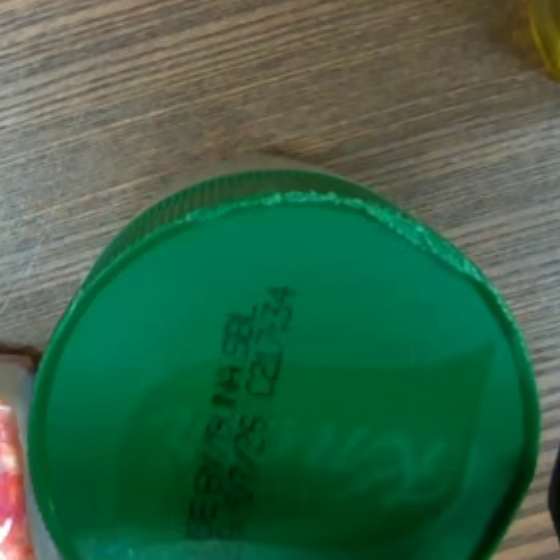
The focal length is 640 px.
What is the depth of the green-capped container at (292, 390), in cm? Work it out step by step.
Actual span ≈ 6.2 cm
Edges: (38, 376), (533, 376)
Span in the image = 533 - 38 = 495 px
Distance = focal length * actual span / span in the image = 640 * 6.2 / 495 = 8.0 cm
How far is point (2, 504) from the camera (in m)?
0.141
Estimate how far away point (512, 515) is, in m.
0.083
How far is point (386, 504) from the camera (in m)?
0.082
